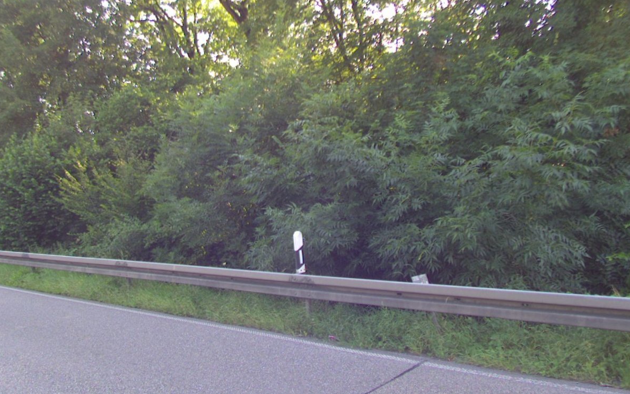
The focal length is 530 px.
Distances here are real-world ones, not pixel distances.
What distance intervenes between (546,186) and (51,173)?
14.7m

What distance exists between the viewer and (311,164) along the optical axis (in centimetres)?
974

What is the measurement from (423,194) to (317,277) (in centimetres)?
185

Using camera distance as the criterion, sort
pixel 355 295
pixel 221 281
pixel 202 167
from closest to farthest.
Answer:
pixel 355 295, pixel 221 281, pixel 202 167

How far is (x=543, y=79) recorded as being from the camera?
10.1 metres

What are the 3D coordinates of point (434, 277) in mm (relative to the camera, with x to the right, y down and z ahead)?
(1587, 1066, 7503)

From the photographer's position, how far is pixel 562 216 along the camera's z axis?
8.38 metres

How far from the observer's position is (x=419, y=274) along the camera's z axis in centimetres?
706

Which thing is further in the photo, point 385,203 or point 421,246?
point 385,203

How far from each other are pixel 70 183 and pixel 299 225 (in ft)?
31.4

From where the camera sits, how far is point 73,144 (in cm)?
1780

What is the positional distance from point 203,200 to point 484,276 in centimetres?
659

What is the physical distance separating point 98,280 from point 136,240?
2.27 metres

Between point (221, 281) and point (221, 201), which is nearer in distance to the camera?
point (221, 281)

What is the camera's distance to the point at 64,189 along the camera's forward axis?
1583cm

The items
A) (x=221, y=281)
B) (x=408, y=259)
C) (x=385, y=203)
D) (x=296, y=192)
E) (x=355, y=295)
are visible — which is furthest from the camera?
(x=296, y=192)

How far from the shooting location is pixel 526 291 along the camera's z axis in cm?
643

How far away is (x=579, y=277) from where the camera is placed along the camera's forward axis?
7.98 meters

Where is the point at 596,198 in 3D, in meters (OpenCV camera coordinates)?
(4.00, 0.02, 8.35)

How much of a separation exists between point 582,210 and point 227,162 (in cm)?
594

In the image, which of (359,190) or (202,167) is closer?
(359,190)

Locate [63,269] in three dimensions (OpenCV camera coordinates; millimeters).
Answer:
(-5338, 1499, 10567)

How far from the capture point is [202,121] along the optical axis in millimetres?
11427
